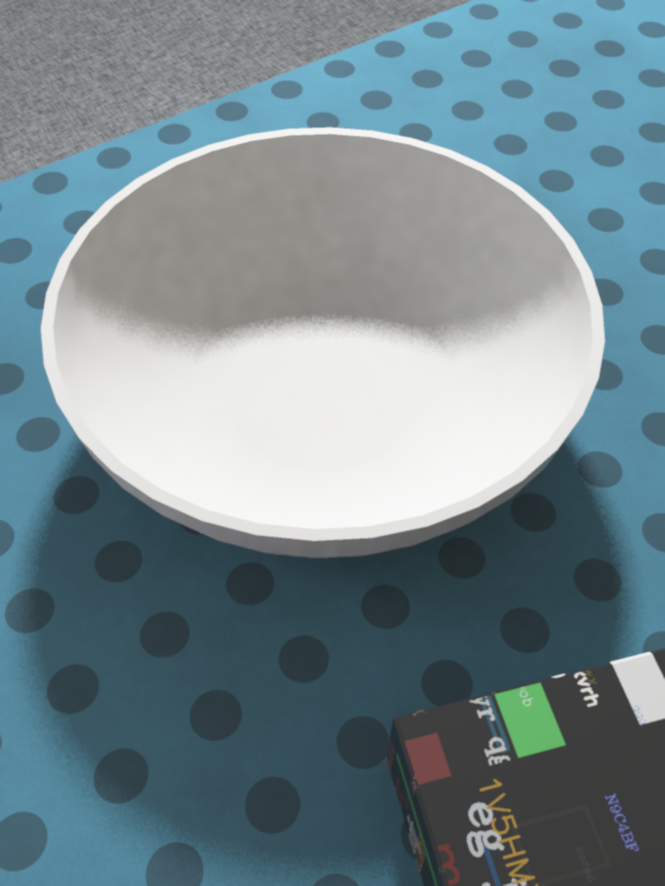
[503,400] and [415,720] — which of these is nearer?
[415,720]

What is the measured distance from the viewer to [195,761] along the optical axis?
219 millimetres

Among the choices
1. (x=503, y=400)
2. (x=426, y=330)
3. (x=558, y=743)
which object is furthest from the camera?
(x=426, y=330)

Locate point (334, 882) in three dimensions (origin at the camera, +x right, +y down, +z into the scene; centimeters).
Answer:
(0.0, 9.4, 20.4)

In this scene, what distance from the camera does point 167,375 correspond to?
10.90 inches

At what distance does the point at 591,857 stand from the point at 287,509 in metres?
0.112

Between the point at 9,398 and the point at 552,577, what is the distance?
0.535 feet

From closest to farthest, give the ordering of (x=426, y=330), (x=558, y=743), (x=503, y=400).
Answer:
(x=558, y=743) < (x=503, y=400) < (x=426, y=330)

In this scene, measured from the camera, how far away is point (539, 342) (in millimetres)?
268

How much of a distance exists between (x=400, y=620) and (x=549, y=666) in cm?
3.8

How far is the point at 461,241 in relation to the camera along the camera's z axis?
0.955ft

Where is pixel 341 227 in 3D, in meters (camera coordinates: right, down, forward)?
(0.003, -0.068, 0.302)

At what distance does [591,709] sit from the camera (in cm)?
19.9

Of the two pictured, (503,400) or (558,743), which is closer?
(558,743)

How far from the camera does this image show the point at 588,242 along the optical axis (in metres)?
0.322

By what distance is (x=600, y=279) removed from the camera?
312mm

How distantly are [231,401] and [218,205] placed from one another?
0.064 meters

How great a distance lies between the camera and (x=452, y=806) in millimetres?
187

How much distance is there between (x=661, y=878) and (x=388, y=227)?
0.197 m

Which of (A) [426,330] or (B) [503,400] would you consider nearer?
(B) [503,400]

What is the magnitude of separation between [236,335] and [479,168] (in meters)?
0.087

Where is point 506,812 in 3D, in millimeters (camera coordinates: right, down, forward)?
(34, 72, 186)

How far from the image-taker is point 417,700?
228mm
